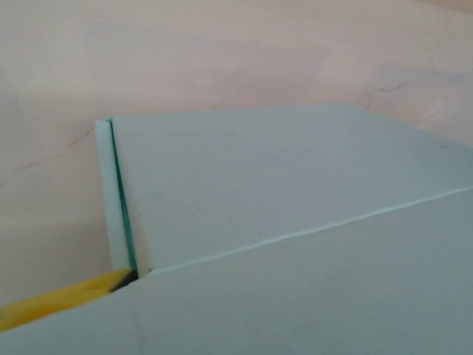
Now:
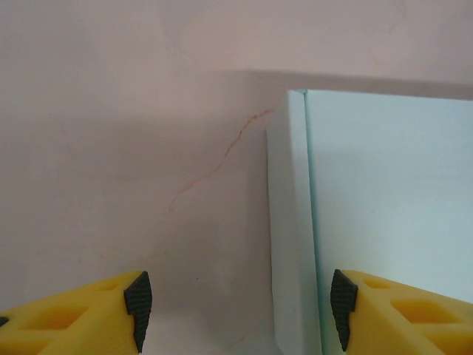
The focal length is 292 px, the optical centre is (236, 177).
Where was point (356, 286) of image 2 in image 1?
on the gripper
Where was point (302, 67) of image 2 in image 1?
[153, 92]
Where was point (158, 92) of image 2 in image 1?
[18, 98]
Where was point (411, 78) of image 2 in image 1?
[247, 105]
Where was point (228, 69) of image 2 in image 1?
[87, 88]
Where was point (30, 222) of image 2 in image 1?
out of view
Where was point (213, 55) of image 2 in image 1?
[76, 79]
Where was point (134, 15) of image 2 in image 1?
[13, 48]
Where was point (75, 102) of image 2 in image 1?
out of view
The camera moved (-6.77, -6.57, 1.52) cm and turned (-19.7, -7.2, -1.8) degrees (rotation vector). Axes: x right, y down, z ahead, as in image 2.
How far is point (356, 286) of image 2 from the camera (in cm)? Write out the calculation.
In image 1: it moves with the camera, so can't triangulate
Depth ≈ 7.6 cm
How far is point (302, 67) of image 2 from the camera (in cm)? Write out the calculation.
In image 1: (153, 92)
Lens distortion: small
Corrected for the turn = (153, 92) rotated by (19.7, 7.2, 1.8) degrees = (185, -32)
Parallax in x = 185 - 302 = -117 px
Pixels from centre = 185 - 236 = -51 px
Depth = (focal length × move right - pixels from centre × move ahead) / parallax = (292 × (-6.77) - (-51) × 1.52) / (-117) = (-1976.84 - (-77.52)) / (-117) = -1899.32 / (-117) = 16.2 cm
